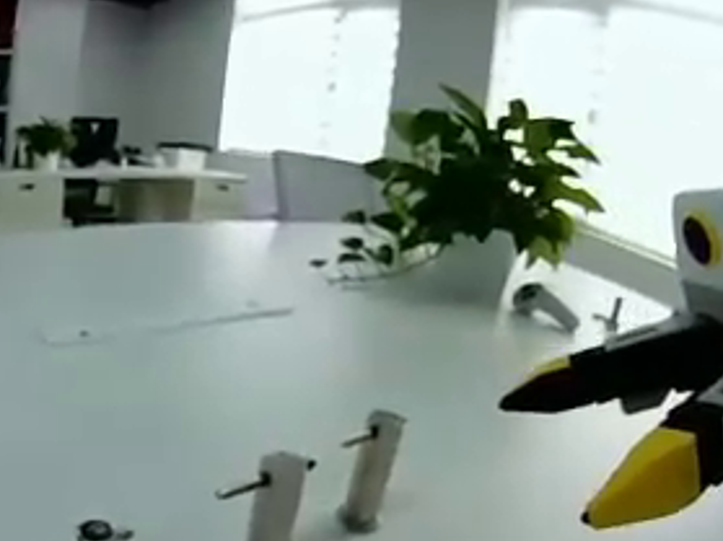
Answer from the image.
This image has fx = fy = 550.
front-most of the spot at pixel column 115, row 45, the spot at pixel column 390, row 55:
the spot at pixel column 390, row 55
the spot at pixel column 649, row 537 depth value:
0.33 m
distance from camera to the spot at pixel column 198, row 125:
4.77 m
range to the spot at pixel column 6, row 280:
0.60 m
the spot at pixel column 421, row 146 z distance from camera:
1.00 m
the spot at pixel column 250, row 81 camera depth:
4.31 m
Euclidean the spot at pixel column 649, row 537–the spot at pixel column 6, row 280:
0.74 m
